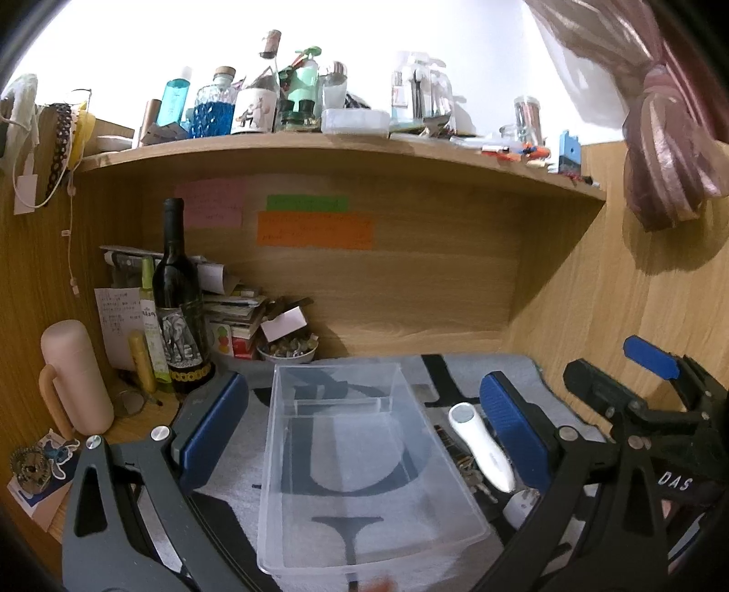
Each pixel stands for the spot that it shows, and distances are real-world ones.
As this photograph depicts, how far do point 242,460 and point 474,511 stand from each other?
9.78 inches

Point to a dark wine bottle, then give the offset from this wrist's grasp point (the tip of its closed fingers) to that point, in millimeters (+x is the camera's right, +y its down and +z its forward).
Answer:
[180,304], offset (-231, -21, 167)

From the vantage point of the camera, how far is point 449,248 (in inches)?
20.42

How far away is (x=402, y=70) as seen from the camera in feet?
1.20

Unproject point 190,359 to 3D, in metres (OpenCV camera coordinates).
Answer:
(-0.235, 0.089, 0.317)

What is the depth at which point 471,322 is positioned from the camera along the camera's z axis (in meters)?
0.57

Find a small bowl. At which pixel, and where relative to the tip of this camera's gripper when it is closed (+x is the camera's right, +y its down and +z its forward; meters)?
(287, 349), offset (-0.124, 0.054, 0.305)

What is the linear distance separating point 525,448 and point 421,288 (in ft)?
1.56

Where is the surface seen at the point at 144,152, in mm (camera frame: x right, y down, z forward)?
(-254, -163, 215)

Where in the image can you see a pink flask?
(75, 378)

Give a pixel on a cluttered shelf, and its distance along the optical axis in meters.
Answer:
[342, 150], 0.255 meters

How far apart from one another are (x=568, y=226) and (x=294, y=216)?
48.7cm

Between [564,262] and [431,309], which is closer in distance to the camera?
[564,262]

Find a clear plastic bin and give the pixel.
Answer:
(360, 460)

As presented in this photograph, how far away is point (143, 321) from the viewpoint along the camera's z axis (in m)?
0.32

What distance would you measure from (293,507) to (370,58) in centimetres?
70.2

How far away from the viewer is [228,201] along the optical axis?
17.45 inches

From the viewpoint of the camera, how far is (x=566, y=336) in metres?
0.39

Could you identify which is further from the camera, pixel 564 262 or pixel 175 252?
pixel 564 262

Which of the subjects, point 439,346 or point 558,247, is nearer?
point 558,247

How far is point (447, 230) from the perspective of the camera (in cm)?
50.8

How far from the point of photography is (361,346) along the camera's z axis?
0.55 metres
